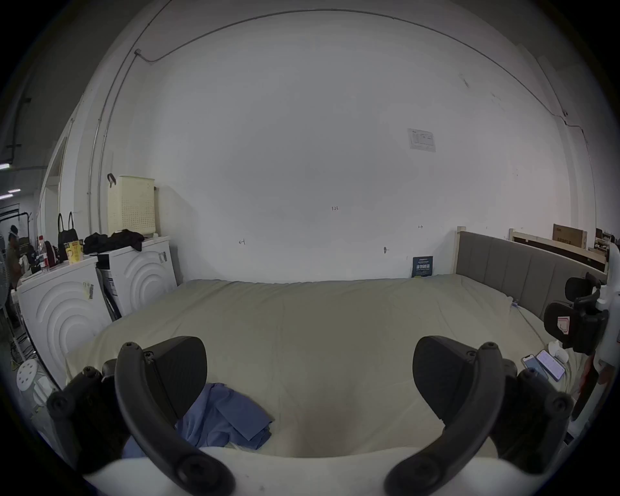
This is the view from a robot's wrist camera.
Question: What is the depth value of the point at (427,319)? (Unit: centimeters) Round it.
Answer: About 62 cm

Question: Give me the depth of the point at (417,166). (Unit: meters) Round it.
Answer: About 1.05 m

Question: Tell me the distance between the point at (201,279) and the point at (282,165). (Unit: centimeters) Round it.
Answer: About 99 cm

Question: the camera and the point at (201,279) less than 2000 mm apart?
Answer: Yep

